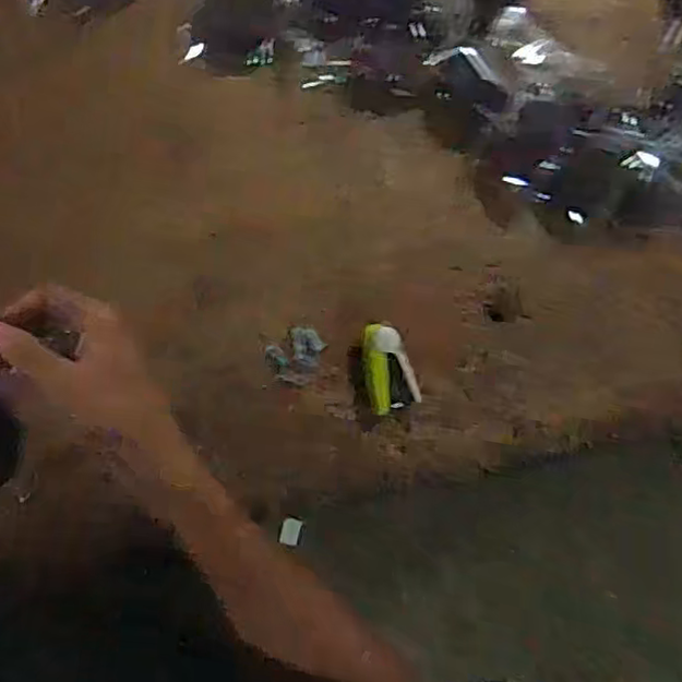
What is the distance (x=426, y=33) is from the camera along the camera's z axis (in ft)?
2.386

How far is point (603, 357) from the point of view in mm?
764

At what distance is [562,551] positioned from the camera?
710 millimetres

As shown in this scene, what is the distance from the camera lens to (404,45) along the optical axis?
72.6cm

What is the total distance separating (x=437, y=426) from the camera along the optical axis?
736mm

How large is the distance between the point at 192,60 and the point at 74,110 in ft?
0.423

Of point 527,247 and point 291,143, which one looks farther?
point 527,247

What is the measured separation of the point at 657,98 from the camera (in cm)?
87.5

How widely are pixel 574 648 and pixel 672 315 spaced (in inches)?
13.72

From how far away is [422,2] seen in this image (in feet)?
2.365

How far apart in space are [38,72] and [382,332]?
427 millimetres

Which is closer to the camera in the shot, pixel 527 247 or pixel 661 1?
pixel 527 247

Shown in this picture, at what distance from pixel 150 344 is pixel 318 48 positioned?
1.172ft

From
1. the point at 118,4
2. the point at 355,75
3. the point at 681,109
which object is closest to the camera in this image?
the point at 118,4

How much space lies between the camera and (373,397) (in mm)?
693

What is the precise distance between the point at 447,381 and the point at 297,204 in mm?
240

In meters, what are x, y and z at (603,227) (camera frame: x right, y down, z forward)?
(0.266, -0.124, 0.790)

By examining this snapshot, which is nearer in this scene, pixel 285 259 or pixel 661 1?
pixel 285 259

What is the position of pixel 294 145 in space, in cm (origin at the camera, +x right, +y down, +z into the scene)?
(-5.4, -20.2, 69.4)

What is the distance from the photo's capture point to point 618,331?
788 mm

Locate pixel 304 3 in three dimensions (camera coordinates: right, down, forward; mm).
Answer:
(-44, -354, 705)

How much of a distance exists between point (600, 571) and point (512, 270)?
11.66 inches

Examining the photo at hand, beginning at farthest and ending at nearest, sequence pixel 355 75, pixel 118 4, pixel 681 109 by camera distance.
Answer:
pixel 681 109, pixel 355 75, pixel 118 4
